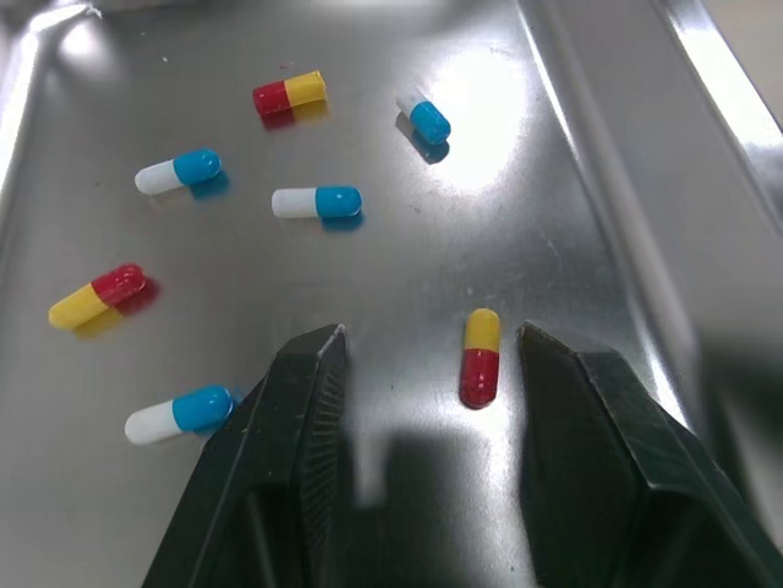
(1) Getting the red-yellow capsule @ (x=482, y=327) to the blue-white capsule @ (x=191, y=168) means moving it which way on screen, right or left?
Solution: Left.
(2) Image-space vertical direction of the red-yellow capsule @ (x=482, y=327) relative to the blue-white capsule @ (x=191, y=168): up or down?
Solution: Down.
